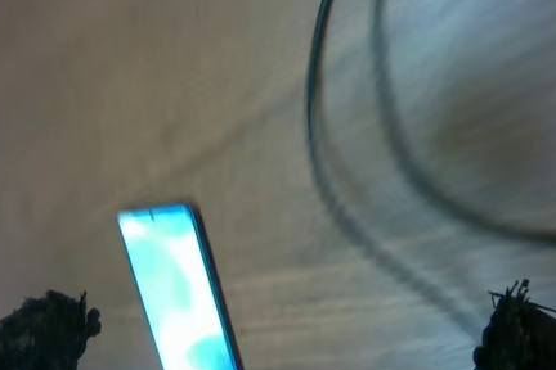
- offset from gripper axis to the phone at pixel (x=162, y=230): 0.097 m to the left and 0.106 m down
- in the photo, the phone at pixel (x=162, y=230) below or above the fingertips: above
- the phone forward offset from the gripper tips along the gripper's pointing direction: 0.194 m
